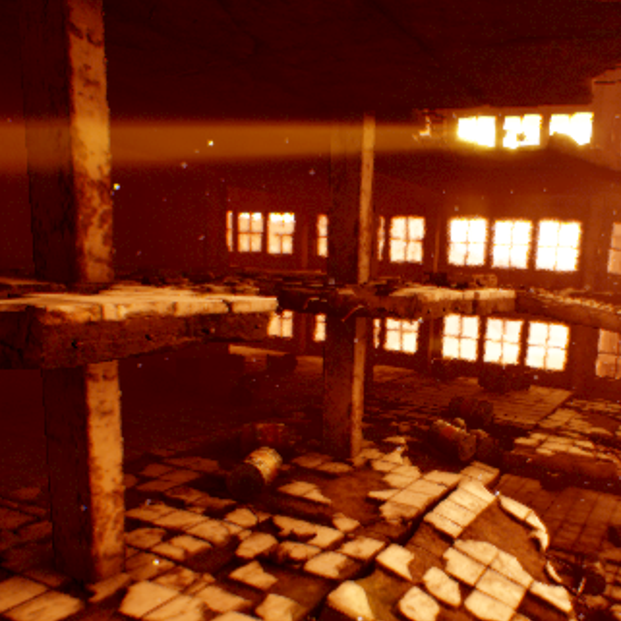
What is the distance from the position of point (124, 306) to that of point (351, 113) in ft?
23.2

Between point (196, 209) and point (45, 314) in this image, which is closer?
point (45, 314)

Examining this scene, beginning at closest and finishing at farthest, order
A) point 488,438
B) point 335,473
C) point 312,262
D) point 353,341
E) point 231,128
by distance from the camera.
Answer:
point 335,473 < point 353,341 < point 488,438 < point 231,128 < point 312,262

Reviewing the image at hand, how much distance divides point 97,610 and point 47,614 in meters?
0.41

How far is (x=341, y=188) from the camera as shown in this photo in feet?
34.2

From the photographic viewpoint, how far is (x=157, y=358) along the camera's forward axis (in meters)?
17.4

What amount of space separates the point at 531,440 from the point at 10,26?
10.4m

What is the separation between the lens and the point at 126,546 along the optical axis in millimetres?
6730

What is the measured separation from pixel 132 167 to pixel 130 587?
39.8 feet

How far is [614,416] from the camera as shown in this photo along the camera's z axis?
14.4 meters

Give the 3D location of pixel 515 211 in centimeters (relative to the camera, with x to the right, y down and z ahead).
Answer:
(628, -295, 1859)

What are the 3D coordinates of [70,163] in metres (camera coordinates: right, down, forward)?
(-2.02, -1.22, 6.16)

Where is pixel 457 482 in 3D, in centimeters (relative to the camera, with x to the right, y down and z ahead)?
(239, 280, 953)

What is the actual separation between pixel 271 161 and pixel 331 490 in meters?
9.33

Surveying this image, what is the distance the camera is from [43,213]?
642 cm

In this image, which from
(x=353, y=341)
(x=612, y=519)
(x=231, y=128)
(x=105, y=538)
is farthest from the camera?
(x=612, y=519)

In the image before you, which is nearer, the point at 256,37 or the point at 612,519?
the point at 256,37

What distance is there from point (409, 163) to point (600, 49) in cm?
795

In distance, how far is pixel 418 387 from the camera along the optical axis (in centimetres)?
1734

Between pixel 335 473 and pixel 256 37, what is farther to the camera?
pixel 335 473

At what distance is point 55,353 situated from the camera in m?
3.75

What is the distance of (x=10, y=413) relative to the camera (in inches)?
536

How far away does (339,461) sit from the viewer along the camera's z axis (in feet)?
34.7
